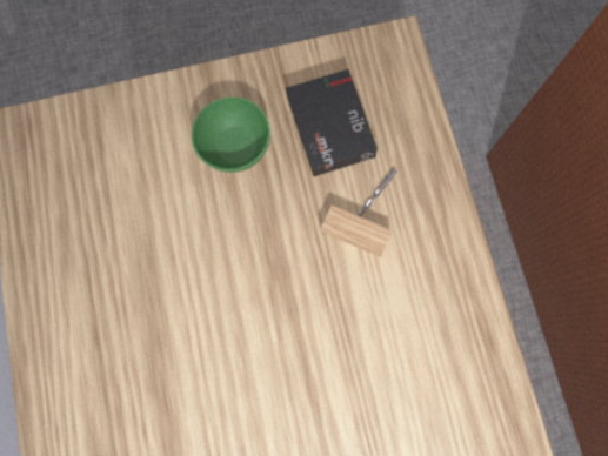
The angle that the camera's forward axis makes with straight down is 13 deg.
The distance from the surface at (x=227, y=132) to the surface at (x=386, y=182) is 224 mm.
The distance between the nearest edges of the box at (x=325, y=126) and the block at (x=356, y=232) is 51 mm.
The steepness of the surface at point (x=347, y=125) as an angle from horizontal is 0 deg.
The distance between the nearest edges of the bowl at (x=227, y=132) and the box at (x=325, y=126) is 34 mm.
